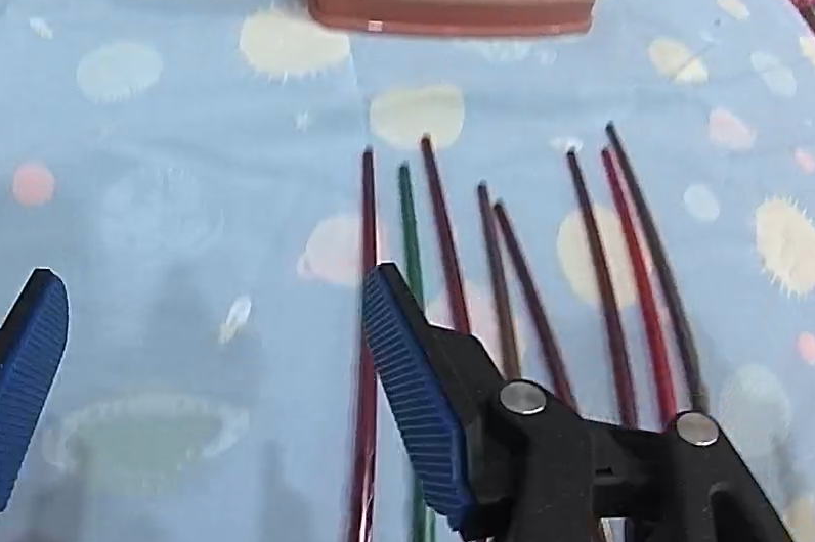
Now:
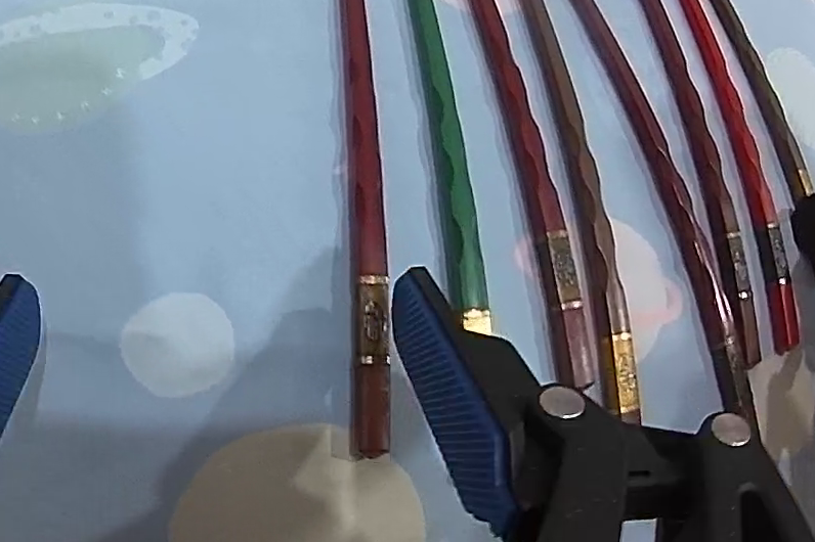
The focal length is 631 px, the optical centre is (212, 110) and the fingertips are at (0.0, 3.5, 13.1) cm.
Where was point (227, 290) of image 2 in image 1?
out of view
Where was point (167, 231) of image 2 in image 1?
out of view
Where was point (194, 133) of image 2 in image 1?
[240, 502]
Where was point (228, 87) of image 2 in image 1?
[268, 468]
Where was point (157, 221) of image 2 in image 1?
out of view
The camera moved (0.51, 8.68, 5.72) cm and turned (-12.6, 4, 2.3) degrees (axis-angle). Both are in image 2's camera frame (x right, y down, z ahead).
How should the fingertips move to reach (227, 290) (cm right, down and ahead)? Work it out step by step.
Same point in image 1: out of view, so can't triangulate
Estimated depth ≈ 13.7 cm
Right of the camera = (x - centre x) · depth / focal length = (227 - 212) · 13.7 / 631 = 0.3 cm
Down from the camera = (y - centre y) · depth / focal length = (290 - 110) · 13.7 / 631 = 3.9 cm
From the fingertips = (right, down, depth) - fingertips = (0.3, 3.9, 13.7) - (0.0, 3.5, 13.1) = (0.3, 0.4, 0.6) cm
Would closing now pinch that exact spot? yes
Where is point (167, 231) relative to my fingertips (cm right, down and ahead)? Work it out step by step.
Same point in image 1: out of view, so can't triangulate
Estimated depth ≈ 14.4 cm
Right of the camera = (x - centre x) · depth / focal length = (167 - 212) · 14.4 / 631 = -1.0 cm
Down from the camera = (y - centre y) · depth / focal length = (231 - 110) · 14.4 / 631 = 2.8 cm
From the fingertips = (right, down, depth) - fingertips = (-1.0, 2.8, 14.4) - (0.0, 3.5, 13.1) = (-1.0, -0.7, 1.3) cm
Would closing now pinch that exact spot? maybe
